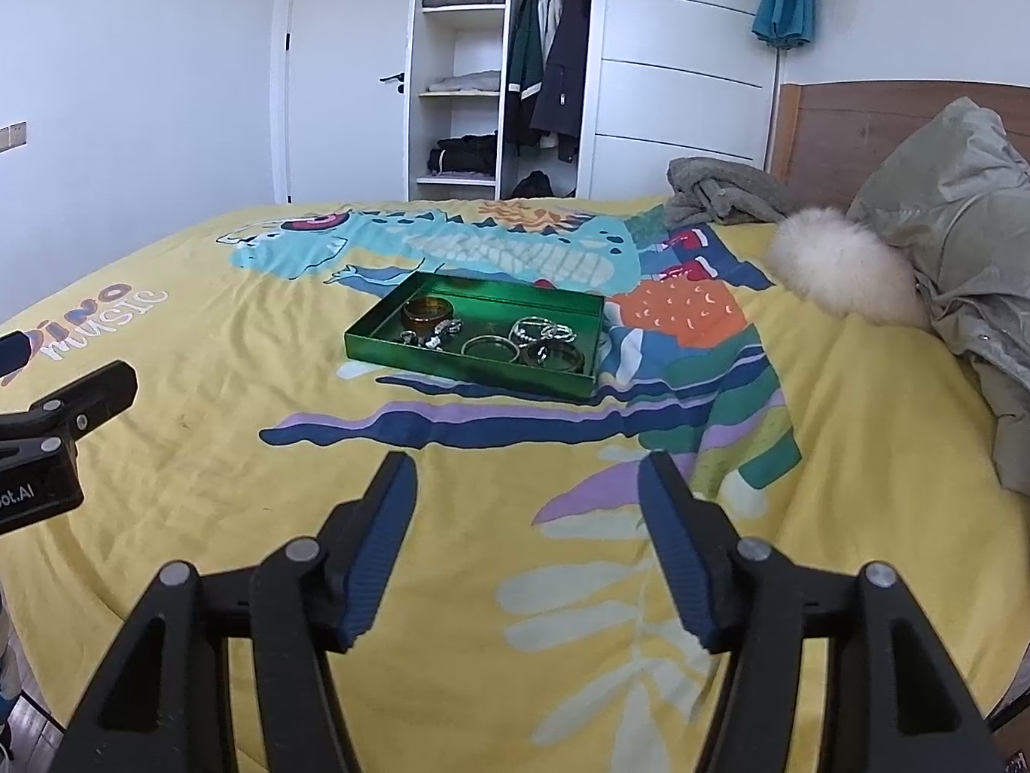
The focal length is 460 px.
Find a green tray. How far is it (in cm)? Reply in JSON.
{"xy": [486, 306], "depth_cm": 69.3}
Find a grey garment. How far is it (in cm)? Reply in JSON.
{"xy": [712, 190], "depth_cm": 92.0}
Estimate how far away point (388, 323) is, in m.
0.628
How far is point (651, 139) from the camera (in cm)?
160.9
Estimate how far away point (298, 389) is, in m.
0.481
